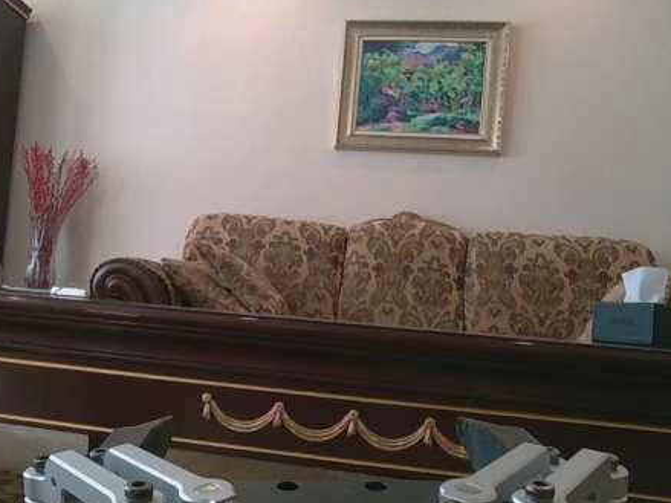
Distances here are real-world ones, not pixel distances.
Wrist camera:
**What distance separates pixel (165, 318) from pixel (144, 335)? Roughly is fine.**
About 5 cm.

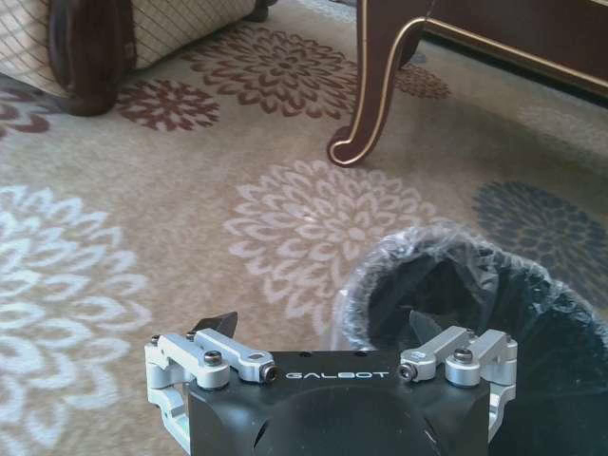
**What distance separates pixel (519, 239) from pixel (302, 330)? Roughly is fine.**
About 54 cm.

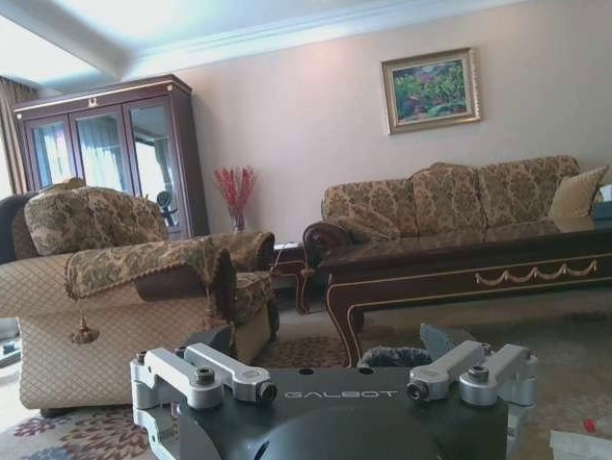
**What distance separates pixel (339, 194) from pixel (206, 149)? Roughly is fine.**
About 138 cm.

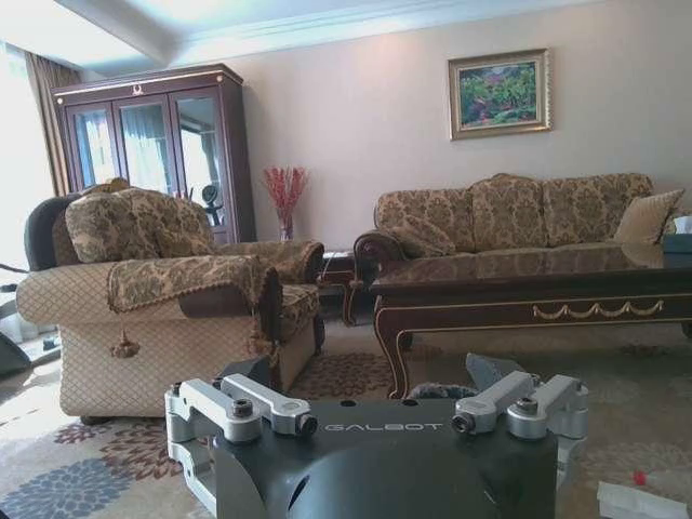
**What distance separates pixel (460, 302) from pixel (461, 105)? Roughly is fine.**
About 242 cm.

